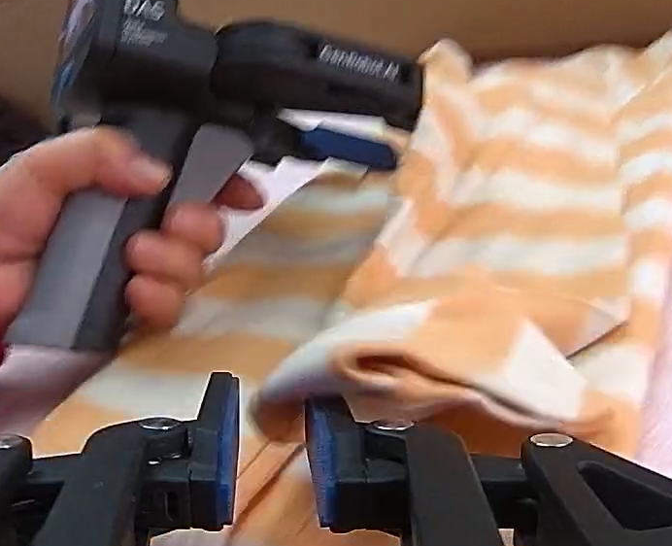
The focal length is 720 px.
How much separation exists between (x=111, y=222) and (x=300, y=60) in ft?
0.307

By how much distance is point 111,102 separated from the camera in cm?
26.7

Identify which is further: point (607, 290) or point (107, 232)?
point (107, 232)

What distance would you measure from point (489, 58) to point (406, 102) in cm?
27.9

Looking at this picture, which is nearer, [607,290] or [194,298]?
[607,290]

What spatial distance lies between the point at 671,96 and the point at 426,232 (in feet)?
0.572

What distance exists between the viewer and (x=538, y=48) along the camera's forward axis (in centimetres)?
50.3

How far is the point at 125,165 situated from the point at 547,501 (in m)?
0.218

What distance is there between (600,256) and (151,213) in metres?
0.165

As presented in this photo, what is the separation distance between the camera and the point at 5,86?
786 mm

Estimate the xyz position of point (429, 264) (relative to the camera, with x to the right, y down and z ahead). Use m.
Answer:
(0.034, -0.003, 0.258)

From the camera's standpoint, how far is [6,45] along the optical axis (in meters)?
0.745

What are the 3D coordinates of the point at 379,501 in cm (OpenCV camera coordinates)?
(0.6, 3.1, 9.6)

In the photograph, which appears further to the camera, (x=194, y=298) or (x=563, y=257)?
(x=194, y=298)

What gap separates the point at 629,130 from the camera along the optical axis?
0.318 meters

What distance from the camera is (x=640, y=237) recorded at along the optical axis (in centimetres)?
24.2

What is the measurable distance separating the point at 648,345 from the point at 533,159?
0.131 m

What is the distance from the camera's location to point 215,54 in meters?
0.260

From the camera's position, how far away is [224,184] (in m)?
0.295

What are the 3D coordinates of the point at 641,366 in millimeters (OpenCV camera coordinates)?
(85, 27, 189)

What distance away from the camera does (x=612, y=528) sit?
0.072 m
